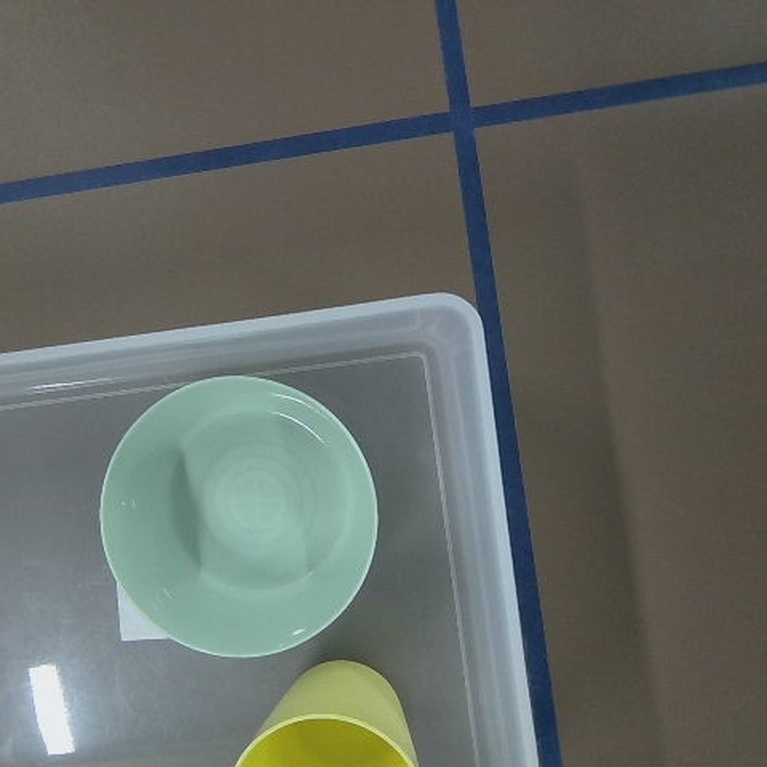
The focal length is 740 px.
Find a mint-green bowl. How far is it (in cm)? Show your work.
Location: (238, 513)
Edge pixels: (238, 376), (238, 657)
Span in the image = 657 - 376 = 281 px
True span: about 12.4 cm
Depth = focal length * true span / span in the image = 740 * 12.4 / 281 = 32.7 cm
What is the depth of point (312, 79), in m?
0.36
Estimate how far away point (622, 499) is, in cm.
35.1
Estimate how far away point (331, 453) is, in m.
0.35
